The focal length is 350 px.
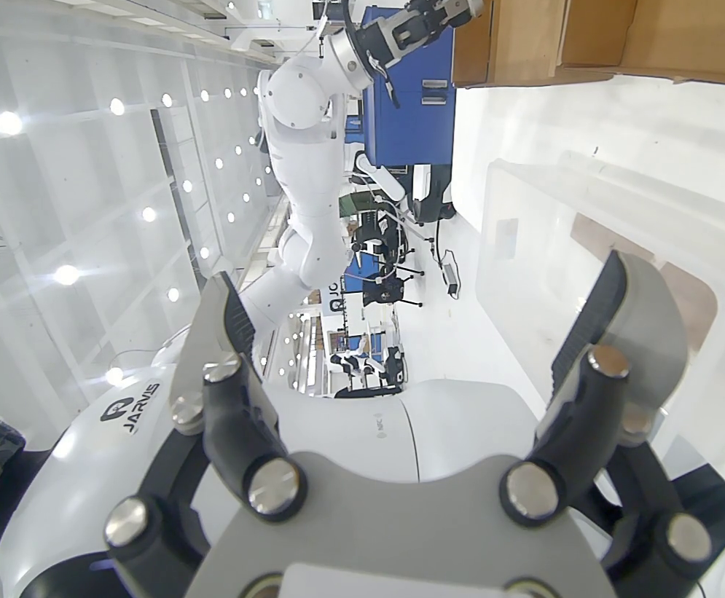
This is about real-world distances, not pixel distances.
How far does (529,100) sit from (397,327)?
4591 millimetres

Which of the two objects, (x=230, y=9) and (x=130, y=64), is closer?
(x=130, y=64)

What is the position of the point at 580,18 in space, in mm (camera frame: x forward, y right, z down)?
(253, 193, -247)

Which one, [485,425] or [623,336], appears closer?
[623,336]

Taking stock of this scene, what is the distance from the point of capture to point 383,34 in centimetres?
37.7

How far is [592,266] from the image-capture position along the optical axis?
365mm

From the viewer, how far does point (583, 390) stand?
7.4cm

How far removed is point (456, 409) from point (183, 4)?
784.0 cm

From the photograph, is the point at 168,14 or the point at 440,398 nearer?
the point at 440,398

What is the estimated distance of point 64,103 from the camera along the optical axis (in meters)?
3.714

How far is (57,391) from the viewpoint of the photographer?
386.9 centimetres

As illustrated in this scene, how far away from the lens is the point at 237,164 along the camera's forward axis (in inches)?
286.62

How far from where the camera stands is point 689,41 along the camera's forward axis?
0.209m

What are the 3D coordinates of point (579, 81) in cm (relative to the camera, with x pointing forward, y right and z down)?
(30.8, 22.5, -22.2)

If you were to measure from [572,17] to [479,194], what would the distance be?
1.245 feet

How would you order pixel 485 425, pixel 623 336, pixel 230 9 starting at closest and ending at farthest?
pixel 623 336
pixel 485 425
pixel 230 9

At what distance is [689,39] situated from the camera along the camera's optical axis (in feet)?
0.683

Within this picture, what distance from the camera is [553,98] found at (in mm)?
386

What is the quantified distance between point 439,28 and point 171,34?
281.26 inches

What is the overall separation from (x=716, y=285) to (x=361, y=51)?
16.59 inches

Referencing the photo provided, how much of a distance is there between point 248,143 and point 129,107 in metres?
2.932

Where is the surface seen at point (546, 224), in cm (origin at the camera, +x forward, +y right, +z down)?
(43.4, 24.8, -9.9)

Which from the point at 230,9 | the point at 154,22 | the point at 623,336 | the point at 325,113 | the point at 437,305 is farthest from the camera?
the point at 230,9
